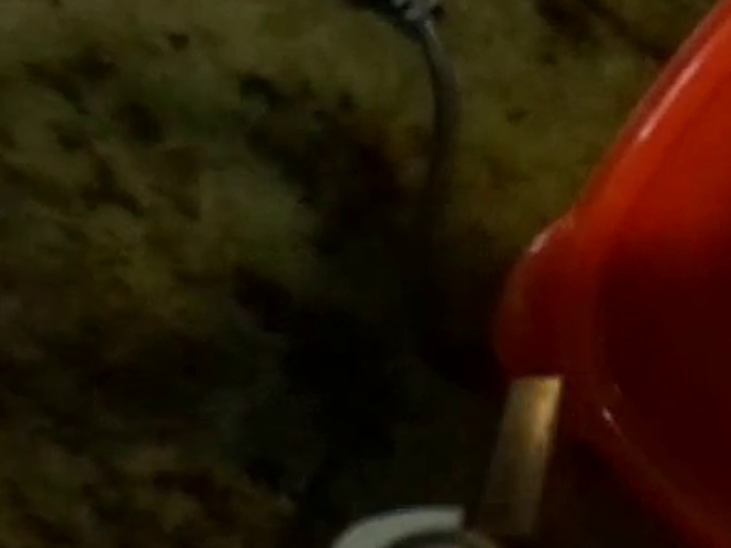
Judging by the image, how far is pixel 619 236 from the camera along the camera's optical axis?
24.2cm

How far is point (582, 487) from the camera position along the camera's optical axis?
0.278 m

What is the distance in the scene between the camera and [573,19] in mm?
243

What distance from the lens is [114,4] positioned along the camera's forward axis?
0.823 ft

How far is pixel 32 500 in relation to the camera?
290mm

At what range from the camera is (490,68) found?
0.247 metres

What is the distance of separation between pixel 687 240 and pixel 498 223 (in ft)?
0.119

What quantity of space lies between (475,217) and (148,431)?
0.077 meters

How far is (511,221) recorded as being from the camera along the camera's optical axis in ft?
0.847

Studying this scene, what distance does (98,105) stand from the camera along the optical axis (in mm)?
258

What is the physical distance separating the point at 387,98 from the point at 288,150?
0.021 metres

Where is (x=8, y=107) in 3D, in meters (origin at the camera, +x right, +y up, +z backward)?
(-0.060, 0.029, -0.260)

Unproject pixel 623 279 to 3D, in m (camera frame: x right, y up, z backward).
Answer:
(0.047, -0.001, -0.246)

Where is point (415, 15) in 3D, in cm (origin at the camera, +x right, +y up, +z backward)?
(0.9, 4.5, -24.5)

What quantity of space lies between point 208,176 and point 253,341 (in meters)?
0.033

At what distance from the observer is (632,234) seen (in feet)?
0.795
